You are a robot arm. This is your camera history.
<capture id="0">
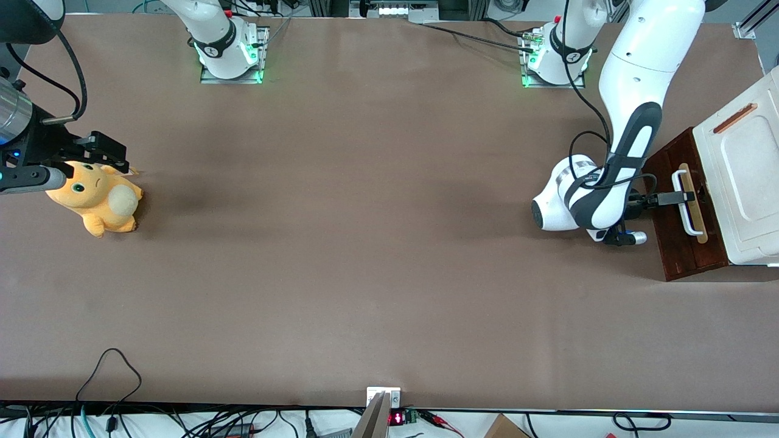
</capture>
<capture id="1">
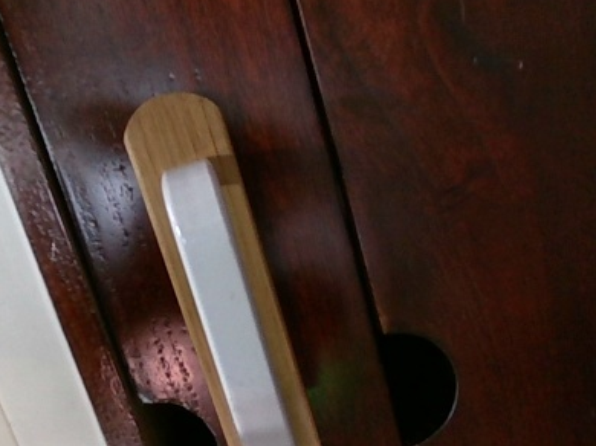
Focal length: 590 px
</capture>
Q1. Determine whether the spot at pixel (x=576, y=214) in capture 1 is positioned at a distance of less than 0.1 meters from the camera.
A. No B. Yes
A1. A. No

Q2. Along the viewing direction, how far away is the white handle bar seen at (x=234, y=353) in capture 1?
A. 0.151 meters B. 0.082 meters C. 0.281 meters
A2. A. 0.151 meters

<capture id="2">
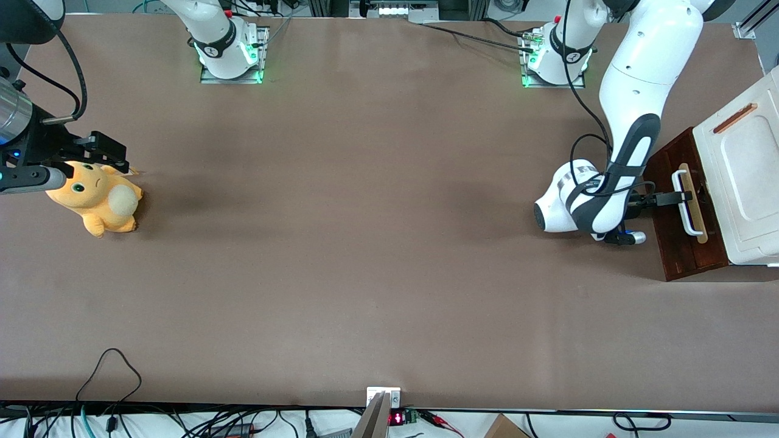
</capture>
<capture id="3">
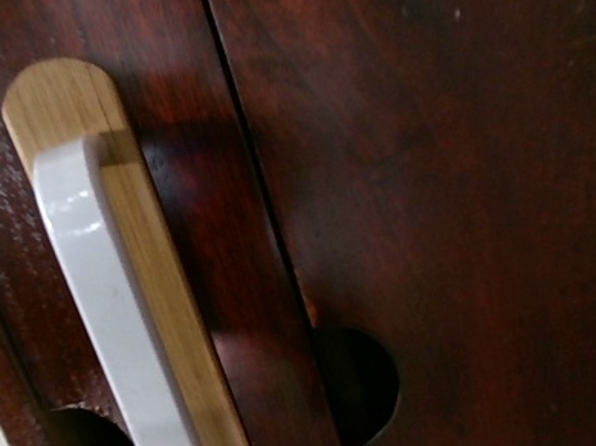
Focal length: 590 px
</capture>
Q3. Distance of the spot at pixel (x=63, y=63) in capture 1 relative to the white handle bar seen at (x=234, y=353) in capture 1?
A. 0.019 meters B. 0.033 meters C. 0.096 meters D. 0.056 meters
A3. C. 0.096 meters

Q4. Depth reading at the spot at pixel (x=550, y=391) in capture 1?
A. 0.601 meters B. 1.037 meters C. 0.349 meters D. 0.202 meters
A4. D. 0.202 meters

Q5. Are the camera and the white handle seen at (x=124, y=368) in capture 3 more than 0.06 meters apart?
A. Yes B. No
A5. A. Yes

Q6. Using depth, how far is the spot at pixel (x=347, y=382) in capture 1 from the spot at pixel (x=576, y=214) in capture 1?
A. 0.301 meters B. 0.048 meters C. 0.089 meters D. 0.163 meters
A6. C. 0.089 meters

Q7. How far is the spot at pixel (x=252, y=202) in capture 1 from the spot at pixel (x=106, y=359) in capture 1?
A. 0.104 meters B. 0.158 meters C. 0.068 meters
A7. C. 0.068 meters

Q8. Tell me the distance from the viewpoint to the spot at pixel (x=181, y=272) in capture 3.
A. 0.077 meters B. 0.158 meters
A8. B. 0.158 meters

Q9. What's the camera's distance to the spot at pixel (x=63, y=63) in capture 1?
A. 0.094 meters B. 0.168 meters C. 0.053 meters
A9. B. 0.168 meters

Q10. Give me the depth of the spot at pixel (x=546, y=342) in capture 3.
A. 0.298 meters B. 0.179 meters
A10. B. 0.179 meters

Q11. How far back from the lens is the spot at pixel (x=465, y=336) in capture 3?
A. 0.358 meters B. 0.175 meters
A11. B. 0.175 meters

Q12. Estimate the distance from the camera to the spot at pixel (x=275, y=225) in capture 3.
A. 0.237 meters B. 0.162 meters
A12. B. 0.162 meters

